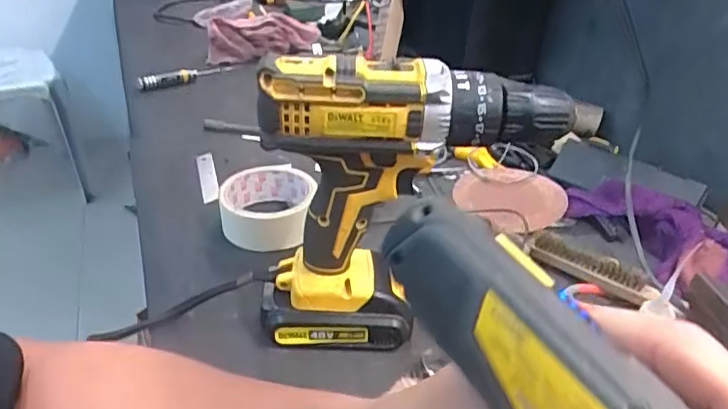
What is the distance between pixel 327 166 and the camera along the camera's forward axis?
36.3 centimetres

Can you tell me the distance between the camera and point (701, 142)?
0.612 metres

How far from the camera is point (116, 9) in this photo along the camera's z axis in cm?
120.3

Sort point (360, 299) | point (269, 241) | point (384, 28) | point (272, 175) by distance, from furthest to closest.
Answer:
point (384, 28), point (272, 175), point (269, 241), point (360, 299)

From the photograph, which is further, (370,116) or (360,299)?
(360,299)

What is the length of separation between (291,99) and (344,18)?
2.765 feet

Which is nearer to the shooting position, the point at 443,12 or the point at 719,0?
the point at 719,0

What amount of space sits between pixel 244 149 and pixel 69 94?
1.250 m

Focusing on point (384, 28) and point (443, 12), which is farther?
point (384, 28)

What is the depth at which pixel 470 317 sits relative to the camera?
6.57 inches

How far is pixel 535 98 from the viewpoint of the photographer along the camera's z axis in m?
0.341

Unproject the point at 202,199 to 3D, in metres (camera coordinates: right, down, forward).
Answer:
(-0.168, -0.006, 0.584)

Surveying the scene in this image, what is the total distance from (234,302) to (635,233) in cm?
37.4

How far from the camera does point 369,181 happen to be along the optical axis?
0.363 metres

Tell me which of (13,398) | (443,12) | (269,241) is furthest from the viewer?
(443,12)

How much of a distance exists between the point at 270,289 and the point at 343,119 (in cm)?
16.1

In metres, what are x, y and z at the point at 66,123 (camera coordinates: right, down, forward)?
(-0.941, -0.257, 1.777)

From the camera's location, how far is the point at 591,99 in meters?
0.746

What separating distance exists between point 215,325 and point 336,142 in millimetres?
194

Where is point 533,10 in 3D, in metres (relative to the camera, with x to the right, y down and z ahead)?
(0.243, -0.279, 0.807)

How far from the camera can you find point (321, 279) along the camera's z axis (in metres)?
0.411

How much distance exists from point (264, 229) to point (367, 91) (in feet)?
0.707

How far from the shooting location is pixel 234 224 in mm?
504
